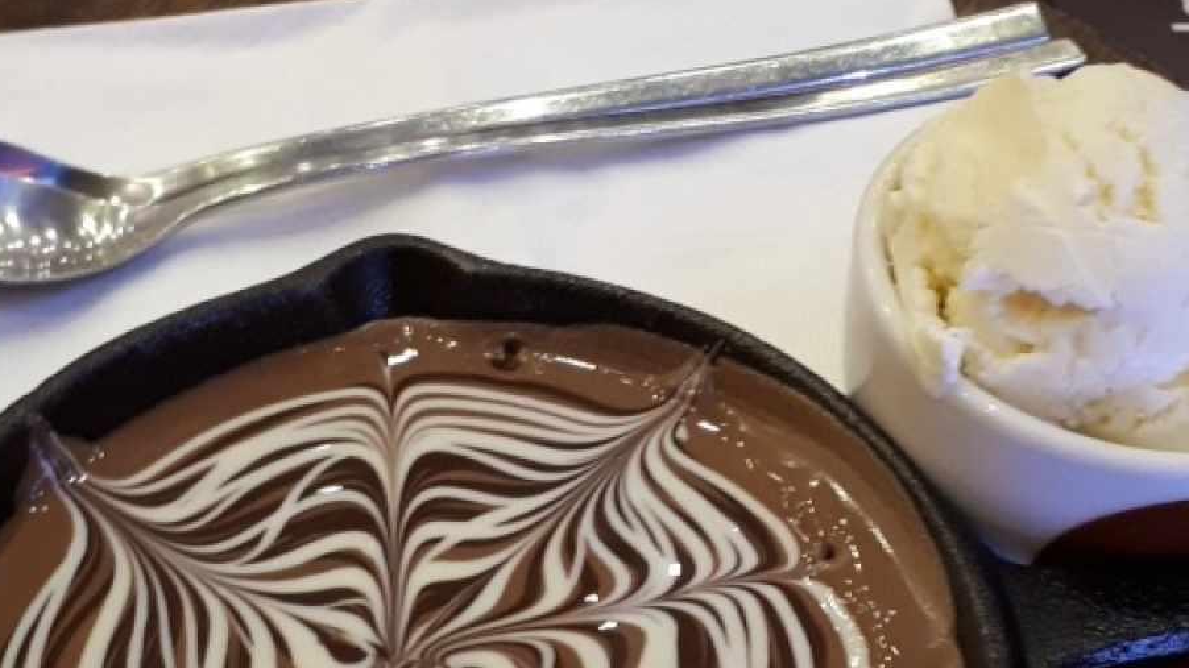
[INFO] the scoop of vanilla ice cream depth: 0.376 metres
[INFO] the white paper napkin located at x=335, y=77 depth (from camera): 0.468 metres
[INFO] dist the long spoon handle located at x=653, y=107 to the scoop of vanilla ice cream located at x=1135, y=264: 0.110 metres
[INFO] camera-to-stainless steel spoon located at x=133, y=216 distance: 0.442 metres
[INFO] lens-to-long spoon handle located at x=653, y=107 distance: 0.461 metres
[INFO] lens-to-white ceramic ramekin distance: 0.372 metres
